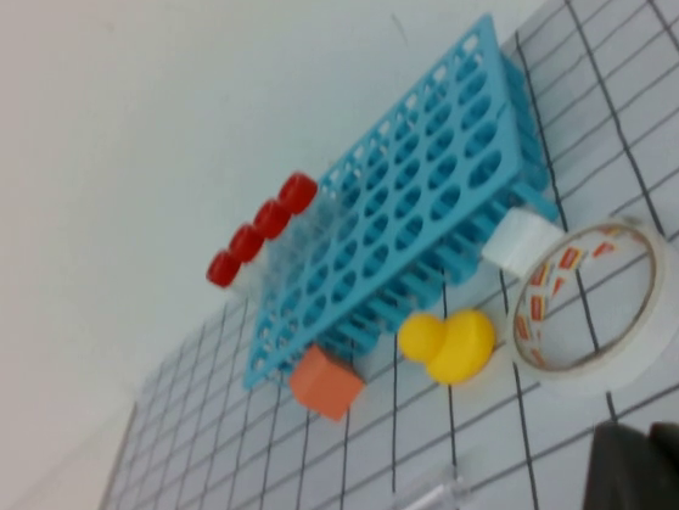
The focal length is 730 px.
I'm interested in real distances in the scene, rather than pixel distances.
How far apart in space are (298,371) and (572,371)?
0.219 m

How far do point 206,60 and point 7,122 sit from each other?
0.202m

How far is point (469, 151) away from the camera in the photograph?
456mm

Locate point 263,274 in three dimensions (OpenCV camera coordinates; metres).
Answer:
(-0.059, 0.015, 0.573)

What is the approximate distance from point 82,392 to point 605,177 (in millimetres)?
753

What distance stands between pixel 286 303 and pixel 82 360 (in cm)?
46.5

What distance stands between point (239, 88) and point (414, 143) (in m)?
0.192

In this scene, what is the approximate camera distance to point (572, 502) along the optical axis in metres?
0.318

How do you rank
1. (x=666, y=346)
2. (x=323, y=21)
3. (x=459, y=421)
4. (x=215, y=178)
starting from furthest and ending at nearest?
(x=215, y=178) > (x=323, y=21) > (x=459, y=421) > (x=666, y=346)

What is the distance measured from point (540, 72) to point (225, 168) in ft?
1.028

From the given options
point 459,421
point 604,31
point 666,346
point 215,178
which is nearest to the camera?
point 666,346

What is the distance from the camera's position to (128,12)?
60.6 centimetres

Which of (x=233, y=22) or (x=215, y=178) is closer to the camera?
(x=233, y=22)

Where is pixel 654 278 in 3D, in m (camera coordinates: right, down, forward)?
(0.140, 0.010, 0.329)

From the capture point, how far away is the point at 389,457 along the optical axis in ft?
1.426

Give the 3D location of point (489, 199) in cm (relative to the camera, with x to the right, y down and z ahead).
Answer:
(8.5, -3.2, 42.0)

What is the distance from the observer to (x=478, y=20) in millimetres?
597

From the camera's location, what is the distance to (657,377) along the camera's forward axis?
0.318m

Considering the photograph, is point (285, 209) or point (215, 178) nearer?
point (285, 209)

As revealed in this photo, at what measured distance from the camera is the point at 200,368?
2.503 ft

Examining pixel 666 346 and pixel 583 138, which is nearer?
pixel 666 346

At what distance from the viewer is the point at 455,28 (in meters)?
0.602

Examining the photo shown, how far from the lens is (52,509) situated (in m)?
0.914
